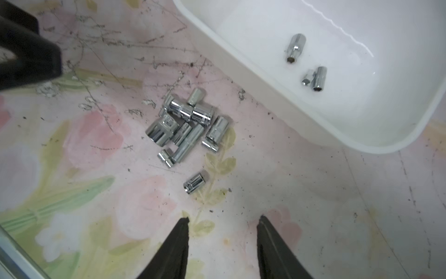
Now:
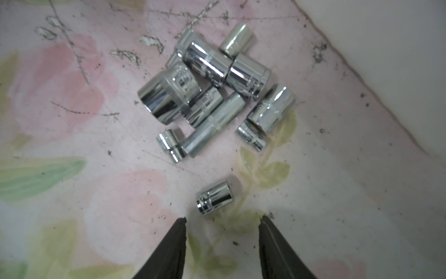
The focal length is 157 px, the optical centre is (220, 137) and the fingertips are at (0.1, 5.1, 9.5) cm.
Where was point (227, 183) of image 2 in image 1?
[200, 175]
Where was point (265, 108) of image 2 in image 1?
[214, 129]
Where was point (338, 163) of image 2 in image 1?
[262, 153]
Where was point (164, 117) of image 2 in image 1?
[160, 143]
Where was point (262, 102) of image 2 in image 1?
[212, 126]
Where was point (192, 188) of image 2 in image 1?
[181, 182]
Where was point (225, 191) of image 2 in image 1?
[199, 178]
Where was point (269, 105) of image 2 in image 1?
[216, 127]
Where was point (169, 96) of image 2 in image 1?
[162, 131]
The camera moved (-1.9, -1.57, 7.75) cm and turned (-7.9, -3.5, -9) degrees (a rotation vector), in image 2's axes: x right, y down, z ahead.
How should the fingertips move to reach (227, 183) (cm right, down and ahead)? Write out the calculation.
In image 1: (200, 175)
Lens distortion: small
Corrected for the turn = (200, 175) rotated by (7.9, 3.5, 9) degrees = (206, 150)
Shift in y = 150 - 183 = -33 px
Pixels from centre = 150 - 137 = 13 px
Depth = (focal length * move down - pixels from centre * move ahead) / shift = (157 * (-1.57) - 13 * 7.75) / (-33) = (-246.49 - 100.75) / (-33) = -347.24 / (-33) = 10.5 cm
Right of the camera ≈ 0.5 cm
Down from the camera ≈ 2.9 cm
From the fingertips = (right, down, depth) - fingertips = (0.5, 2.9, 10.5) - (0.1, 5.1, 9.5) = (0.4, -2.2, 1.0) cm
Between the fingers? no
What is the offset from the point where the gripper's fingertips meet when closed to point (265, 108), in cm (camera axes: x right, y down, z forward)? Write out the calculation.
In image 1: (214, 129)
Lens distortion: small
Corrected for the turn = (214, 129) rotated by (7.9, 3.5, 9) degrees = (227, 107)
Shift in x = 227 - 265 = -38 px
Pixels from centre = 227 - 220 = 7 px
Depth = (focal length * move right - pixels from centre * move ahead) / shift = (157 * (-1.9) - 7 * 7.75) / (-38) = (-298.3 - 54.25) / (-38) = -352.55 / (-38) = 9.3 cm
Right of the camera = (x - centre x) * depth / focal length = (265 - 220) * 9.3 / 157 = 2.7 cm
Down from the camera = (y - centre y) * depth / focal length = (108 - 137) * 9.3 / 157 = -1.7 cm
From the fingertips = (right, down, depth) - fingertips = (2.7, -1.7, 9.3) - (0.1, 5.1, 9.5) = (2.6, -6.8, -0.2) cm
Between the fingers? no
